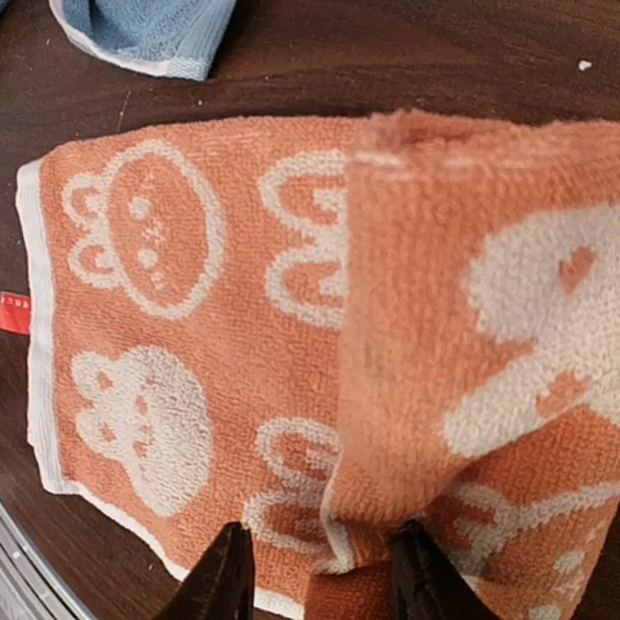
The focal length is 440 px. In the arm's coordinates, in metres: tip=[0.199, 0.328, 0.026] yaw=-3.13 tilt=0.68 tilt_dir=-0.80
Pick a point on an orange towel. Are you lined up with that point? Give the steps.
Orange towel: at (324, 332)
Going straight down, the gripper lands at: (325, 539)
Gap right in the picture: about 0.002 m
Gap up in the picture: about 0.049 m
Picture right, in the arm's axes = (cos(yaw), sin(yaw)) = (cos(-3.13), sin(-3.13)) = (-1.000, -0.012)
Picture up, in the arm's axes = (-sin(yaw), cos(yaw)) = (0.012, -1.000)
Move = gap right * picture right + gap up * picture up = 0.002 * (-1.000, -0.012) + 0.049 * (0.012, -1.000) = (-0.001, -0.049) m
Target = tip + move = (0.199, 0.328) + (-0.001, -0.049) = (0.198, 0.279) m
Distance to move = sqrt((-0.001)^2 + (-0.049)^2) = 0.049 m
Lined up (within 0.02 m)? 0.049 >= 0.02, so no
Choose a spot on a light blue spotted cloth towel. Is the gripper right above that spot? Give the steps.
Light blue spotted cloth towel: at (155, 38)
Going straight down, the gripper lands at: (325, 539)
Gap right in the picture: about -0.074 m
Gap up in the picture: about 0.165 m
Picture right, in the arm's axes = (cos(yaw), sin(yaw)) = (cos(-3.13), sin(-3.13)) = (-1.000, -0.012)
Picture up, in the arm's axes = (-sin(yaw), cos(yaw)) = (0.012, -1.000)
Move = gap right * picture right + gap up * picture up = -0.074 * (-1.000, -0.012) + 0.165 * (0.012, -1.000) = (0.076, -0.164) m
Target = tip + move = (0.199, 0.328) + (0.076, -0.164) = (0.275, 0.164) m
Distance to move = sqrt(0.076^2 + (-0.164)^2) = 0.181 m
Lined up (within 0.02 m)? 0.181 >= 0.02, so no
